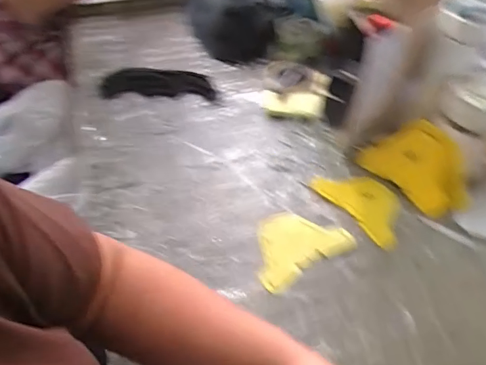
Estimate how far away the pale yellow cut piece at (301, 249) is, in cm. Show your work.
Edges: (258, 243), (356, 243)
Actual size ≈ 13.3 cm
Apparent size = 356 - 258 = 98 px
Focal length ≈ 440 px
Distance from the camera = focal length × actual size / apparent size = 440 × 13.3 / 98 = 59.7 cm
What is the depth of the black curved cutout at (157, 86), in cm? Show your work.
Edges: (99, 88), (216, 91)
Actual size ≈ 22.2 cm
Apparent size = √((216 - 99)² + (91 - 88)²) = 117 px
Distance from the camera = focal length × actual size / apparent size = 440 × 22.2 / 117 = 83.5 cm
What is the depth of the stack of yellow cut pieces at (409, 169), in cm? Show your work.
Edges: (378, 141), (465, 204)
Actual size ≈ 16.2 cm
Apparent size = √((465 - 378)² + (204 - 141)²) = 107 px
Distance from the camera = focal length × actual size / apparent size = 440 × 16.2 / 107 = 66.6 cm
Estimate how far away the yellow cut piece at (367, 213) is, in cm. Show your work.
Edges: (315, 177), (395, 245)
Actual size ≈ 15.6 cm
Apparent size = √((395 - 315)² + (245 - 177)²) = 105 px
Distance from the camera = focal length × actual size / apparent size = 440 × 15.6 / 105 = 65.4 cm
